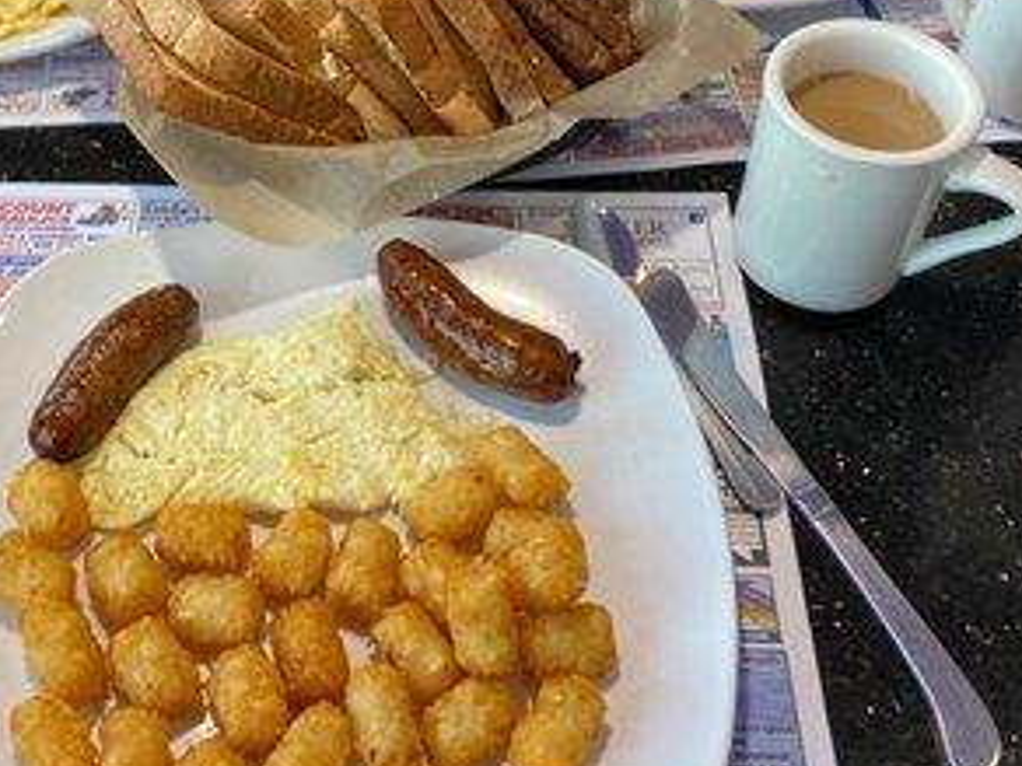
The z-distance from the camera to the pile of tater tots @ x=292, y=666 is 25 inches.
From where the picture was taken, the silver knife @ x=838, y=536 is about 27 inches away.
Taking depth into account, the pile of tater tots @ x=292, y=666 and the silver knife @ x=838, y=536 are 8 inches apart.
